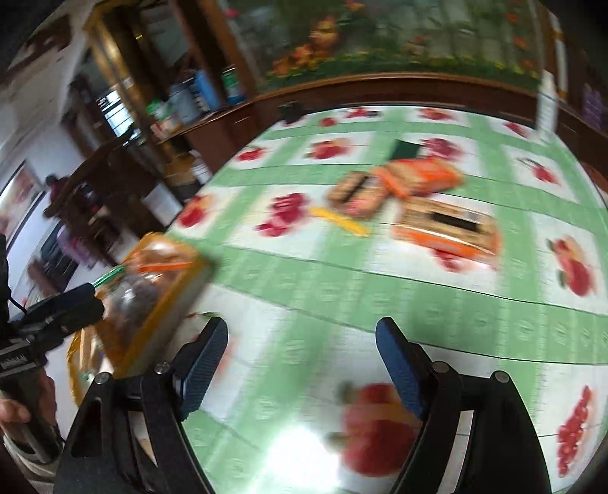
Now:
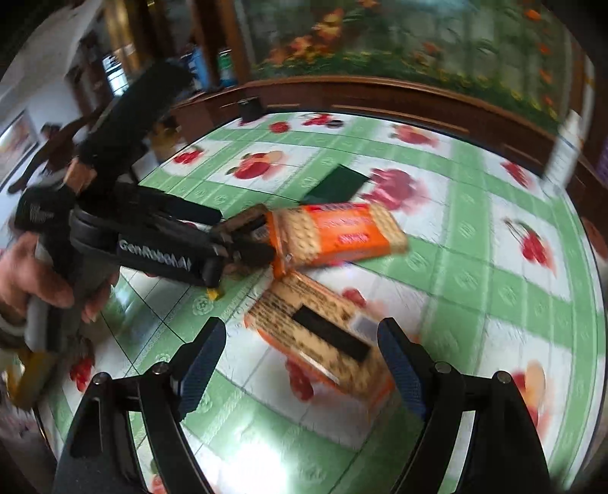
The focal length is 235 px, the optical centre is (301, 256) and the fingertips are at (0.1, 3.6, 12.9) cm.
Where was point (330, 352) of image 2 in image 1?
[459, 230]
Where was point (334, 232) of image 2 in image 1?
[427, 171]
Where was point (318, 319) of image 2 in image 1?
[444, 216]
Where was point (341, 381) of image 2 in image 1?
[472, 244]
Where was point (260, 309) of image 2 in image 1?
[407, 219]
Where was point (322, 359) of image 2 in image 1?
[457, 235]
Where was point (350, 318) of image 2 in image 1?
[458, 213]
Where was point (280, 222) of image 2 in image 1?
[390, 171]
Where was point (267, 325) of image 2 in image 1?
[418, 227]
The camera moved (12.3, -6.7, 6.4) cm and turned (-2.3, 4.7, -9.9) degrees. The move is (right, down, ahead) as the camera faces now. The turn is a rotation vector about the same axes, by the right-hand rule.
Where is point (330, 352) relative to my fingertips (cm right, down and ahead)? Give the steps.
Same point in image 1: (459, 230)
Lens distortion: too large to triangulate
Depth ~ 13.8 cm
Right of the camera ~ 1.8 cm
Down from the camera ~ 6.0 cm
Offset = (right, down, depth) - fingertips = (1.8, 6.0, 13.8) - (0.1, 3.6, 12.9) = (1.7, 2.4, 0.9) cm
Is that point where the fingertips would close? no
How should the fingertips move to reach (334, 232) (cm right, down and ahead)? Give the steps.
Same point in image 1: (427, 171)
Lens distortion: too large to triangulate
Depth ~ 18.5 cm
Right of the camera = (x - centre x) * depth / focal length = (334 - 301) * 18.5 / 235 = 2.6 cm
Down from the camera = (y - centre y) * depth / focal length = (232 - 256) * 18.5 / 235 = -1.9 cm
Offset = (right, down, depth) - fingertips = (2.6, -1.9, 18.5) - (0.1, 3.6, 12.9) = (2.5, -5.5, 5.6) cm
Is that point where the fingertips would close? no
